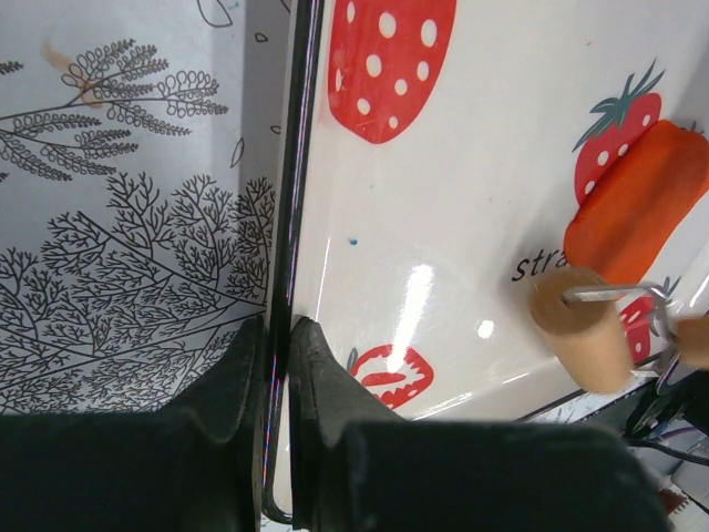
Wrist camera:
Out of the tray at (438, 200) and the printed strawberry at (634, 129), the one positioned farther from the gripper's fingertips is the printed strawberry.
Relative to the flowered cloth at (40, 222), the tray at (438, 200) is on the right in the image.
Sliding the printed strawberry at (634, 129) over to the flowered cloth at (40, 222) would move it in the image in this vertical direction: down.
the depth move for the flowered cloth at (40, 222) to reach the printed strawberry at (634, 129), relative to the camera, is farther
